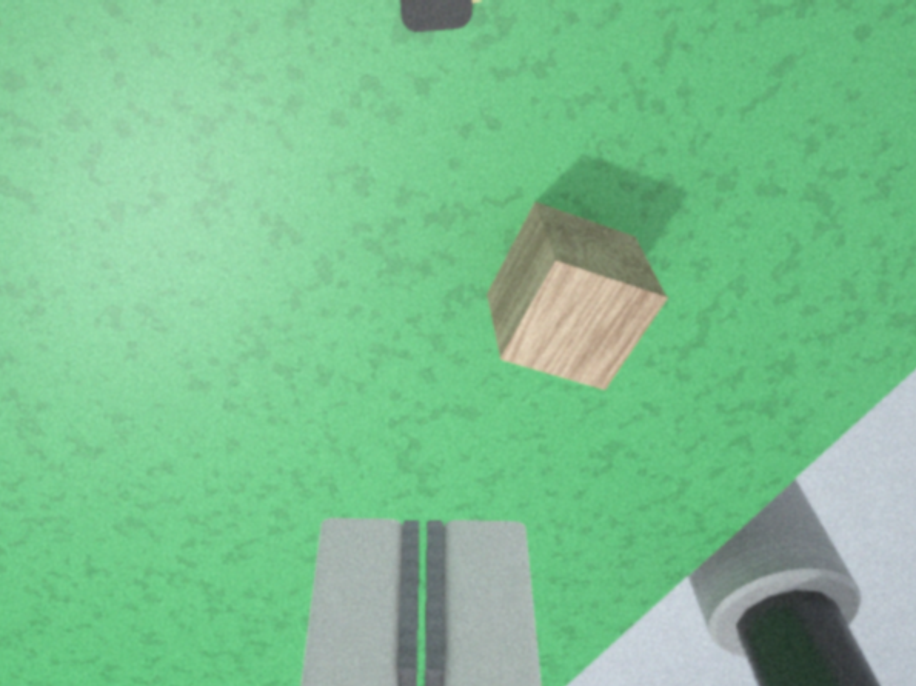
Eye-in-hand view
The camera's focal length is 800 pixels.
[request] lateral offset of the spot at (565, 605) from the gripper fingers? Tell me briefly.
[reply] 91 mm to the right, roughly.
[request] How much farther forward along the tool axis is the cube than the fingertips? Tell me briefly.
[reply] 170 mm in the pointing direction.
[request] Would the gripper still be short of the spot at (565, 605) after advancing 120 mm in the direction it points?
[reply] yes
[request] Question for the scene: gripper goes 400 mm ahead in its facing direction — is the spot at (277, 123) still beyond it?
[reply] no
